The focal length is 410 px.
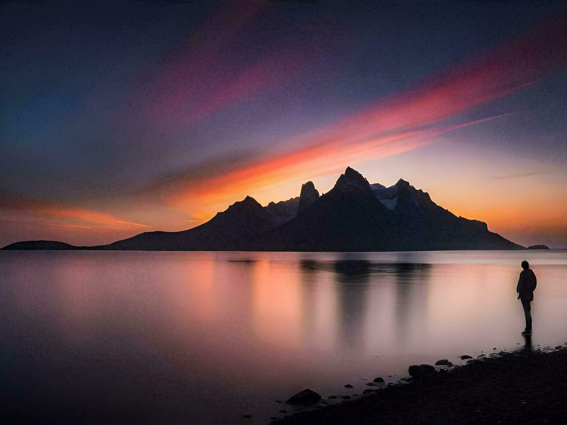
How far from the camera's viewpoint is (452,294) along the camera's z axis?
5166 cm

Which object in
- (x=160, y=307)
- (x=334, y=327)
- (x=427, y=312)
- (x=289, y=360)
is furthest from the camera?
(x=160, y=307)

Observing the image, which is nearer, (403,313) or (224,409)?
(224,409)

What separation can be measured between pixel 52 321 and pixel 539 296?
52.4m

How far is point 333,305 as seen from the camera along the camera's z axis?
4261 centimetres

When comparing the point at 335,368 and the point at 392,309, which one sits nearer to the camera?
the point at 335,368

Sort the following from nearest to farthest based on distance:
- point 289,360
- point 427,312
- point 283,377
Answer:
1. point 283,377
2. point 289,360
3. point 427,312

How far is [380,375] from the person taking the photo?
1763 cm

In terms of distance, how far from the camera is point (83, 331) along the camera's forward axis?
3115cm

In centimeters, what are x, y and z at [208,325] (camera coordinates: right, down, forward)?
(-616, 934, 3341)

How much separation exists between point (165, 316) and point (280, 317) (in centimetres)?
1083

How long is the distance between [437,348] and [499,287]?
146 ft

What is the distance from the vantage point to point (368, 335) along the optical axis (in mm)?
27346

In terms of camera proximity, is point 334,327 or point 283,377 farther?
point 334,327

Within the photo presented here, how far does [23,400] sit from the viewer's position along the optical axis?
1590 cm

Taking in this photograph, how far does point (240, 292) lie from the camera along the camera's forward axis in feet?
193

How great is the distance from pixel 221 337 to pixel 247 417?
1519 centimetres

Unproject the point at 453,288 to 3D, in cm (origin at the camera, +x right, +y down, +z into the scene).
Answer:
(2510, 1125, 6035)

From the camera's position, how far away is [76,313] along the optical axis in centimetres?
4043

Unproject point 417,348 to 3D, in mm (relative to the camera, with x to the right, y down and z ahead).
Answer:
(7648, 7806, 23255)

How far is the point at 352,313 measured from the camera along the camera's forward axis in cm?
3718

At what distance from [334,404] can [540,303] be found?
37239 millimetres

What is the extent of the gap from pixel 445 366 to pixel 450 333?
34.5 feet
